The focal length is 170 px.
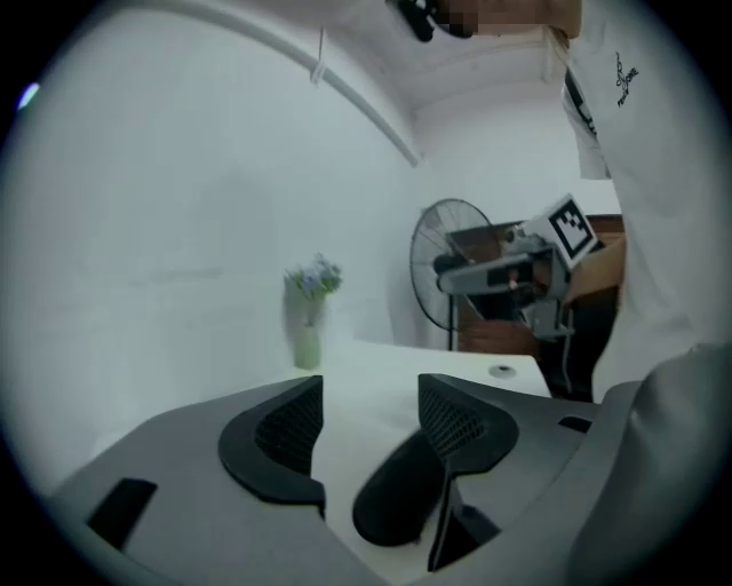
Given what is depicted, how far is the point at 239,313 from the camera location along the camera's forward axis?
34.2 centimetres

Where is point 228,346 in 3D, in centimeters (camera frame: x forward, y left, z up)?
(31.2, 31.9, -12.0)

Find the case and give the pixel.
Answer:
(396, 497)

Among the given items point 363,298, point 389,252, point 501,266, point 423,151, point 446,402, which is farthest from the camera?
point 423,151

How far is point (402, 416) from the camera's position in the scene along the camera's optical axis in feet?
0.831

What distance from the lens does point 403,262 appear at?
3.608 ft

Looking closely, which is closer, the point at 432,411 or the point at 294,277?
the point at 432,411

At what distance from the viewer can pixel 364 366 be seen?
1.461ft

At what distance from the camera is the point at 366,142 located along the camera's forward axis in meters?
0.847

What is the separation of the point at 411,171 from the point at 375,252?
1.243 meters

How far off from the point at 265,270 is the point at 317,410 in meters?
0.419

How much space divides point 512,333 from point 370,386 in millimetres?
1718

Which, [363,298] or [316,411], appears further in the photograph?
[363,298]

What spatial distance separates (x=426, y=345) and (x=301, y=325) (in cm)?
119.4

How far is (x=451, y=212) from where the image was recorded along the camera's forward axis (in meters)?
0.918

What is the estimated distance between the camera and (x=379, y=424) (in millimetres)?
240

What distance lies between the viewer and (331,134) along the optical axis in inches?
24.01

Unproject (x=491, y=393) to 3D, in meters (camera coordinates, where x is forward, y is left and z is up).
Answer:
(0.054, -0.047, -0.040)
